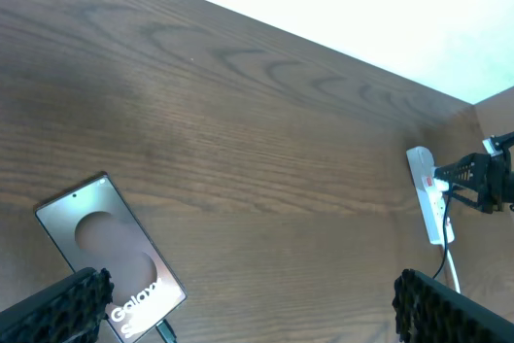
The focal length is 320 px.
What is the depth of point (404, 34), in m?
0.651
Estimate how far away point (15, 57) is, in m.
0.338
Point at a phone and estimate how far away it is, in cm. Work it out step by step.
Location: (87, 219)
Edges: (68, 190), (157, 323)
Size in the image = sqrt((157 - 68)^2 + (323 - 190)^2) = 160 px
Physical size ≈ 16.4 cm
Depth = focal length * physical size / size in the image = 320 * 16.4 / 160 = 32.8 cm
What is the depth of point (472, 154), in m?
0.545
